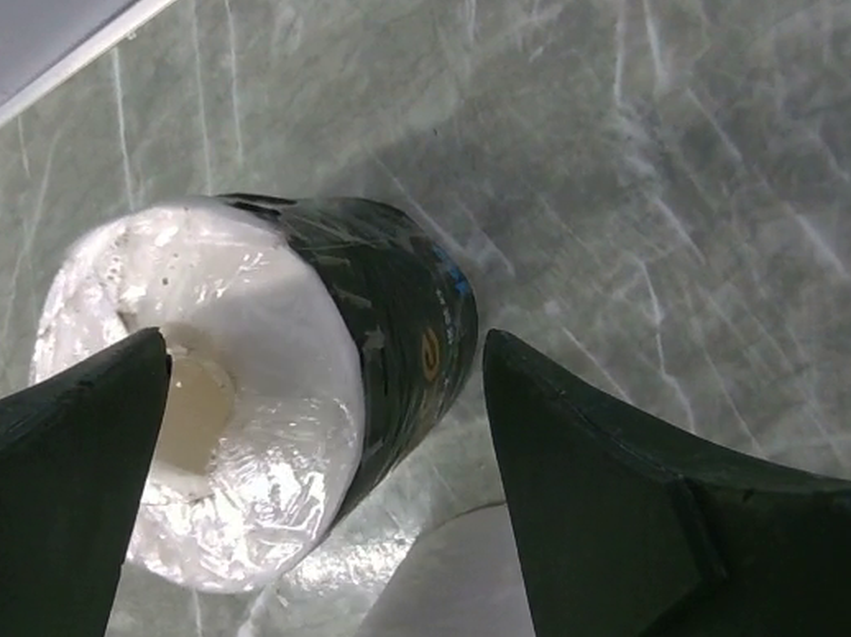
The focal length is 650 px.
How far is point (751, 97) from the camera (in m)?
0.19
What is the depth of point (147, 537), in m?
0.16
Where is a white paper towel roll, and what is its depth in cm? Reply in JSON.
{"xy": [255, 465], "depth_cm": 14.7}
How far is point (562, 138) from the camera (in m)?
0.21
